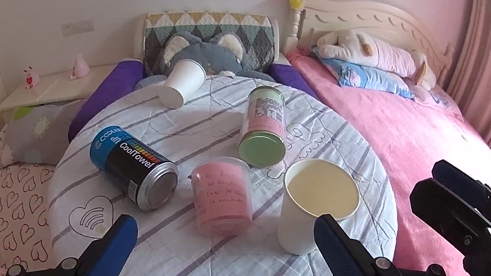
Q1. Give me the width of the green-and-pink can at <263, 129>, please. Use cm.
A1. 6.0 centimetres

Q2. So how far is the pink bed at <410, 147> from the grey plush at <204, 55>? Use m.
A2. 0.945 metres

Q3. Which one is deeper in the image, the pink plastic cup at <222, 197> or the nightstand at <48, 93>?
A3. the nightstand

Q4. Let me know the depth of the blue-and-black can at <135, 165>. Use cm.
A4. 22.4 centimetres

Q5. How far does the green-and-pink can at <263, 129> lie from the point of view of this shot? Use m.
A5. 0.280 metres

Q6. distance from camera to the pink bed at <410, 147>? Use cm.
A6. 63.1 centimetres

